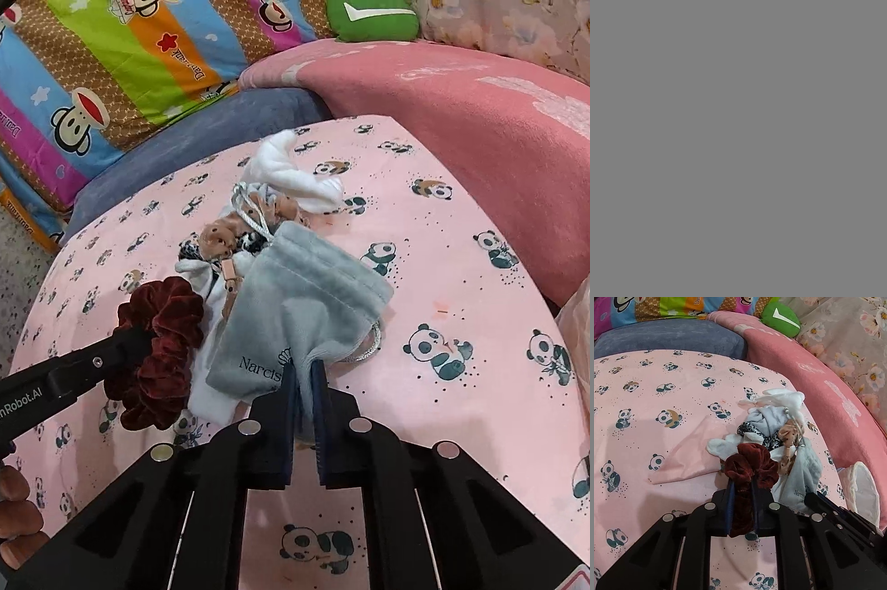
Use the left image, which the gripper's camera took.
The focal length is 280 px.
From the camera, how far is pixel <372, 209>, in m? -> 0.202
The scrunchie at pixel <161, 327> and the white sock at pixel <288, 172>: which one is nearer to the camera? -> scrunchie
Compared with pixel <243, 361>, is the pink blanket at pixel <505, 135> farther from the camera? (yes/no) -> Yes.
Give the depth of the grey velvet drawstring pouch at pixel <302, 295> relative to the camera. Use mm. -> 131
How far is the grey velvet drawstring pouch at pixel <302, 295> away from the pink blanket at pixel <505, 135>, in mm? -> 321
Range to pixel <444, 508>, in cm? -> 4.6
